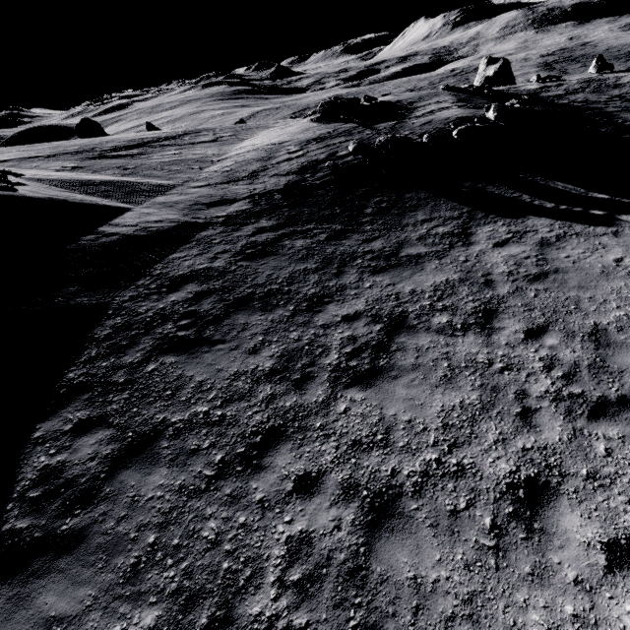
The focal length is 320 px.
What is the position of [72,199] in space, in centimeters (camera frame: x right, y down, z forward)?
(-984, -469, 1277)

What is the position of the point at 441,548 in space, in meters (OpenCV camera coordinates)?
(1.68, 3.10, 4.18)

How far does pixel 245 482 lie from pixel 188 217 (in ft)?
37.3

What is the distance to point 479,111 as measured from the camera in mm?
18078

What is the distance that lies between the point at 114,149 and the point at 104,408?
2512 cm

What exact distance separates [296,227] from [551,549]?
10874 mm

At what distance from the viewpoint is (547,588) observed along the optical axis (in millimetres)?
3805

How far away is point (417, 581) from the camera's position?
3941 millimetres

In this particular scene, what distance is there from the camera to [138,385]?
6.41 metres

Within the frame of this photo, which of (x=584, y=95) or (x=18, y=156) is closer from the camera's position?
(x=584, y=95)

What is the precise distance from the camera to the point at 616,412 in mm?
5367

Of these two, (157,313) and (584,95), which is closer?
(157,313)

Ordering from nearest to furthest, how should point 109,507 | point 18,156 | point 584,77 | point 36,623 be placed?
point 36,623 → point 109,507 → point 18,156 → point 584,77

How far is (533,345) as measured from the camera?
6.75 metres

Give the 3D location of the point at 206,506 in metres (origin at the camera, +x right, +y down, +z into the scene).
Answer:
(-1.63, 2.87, 4.72)

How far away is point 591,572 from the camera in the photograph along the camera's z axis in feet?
12.7

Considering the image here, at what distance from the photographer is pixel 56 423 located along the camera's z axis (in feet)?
18.8

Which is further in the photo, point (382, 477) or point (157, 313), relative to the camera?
point (157, 313)

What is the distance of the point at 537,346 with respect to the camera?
6.71 metres

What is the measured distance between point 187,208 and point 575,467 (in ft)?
49.1

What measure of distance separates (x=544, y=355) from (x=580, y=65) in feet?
267

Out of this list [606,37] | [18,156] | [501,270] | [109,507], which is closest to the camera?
[109,507]

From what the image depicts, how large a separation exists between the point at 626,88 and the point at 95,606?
35002 mm
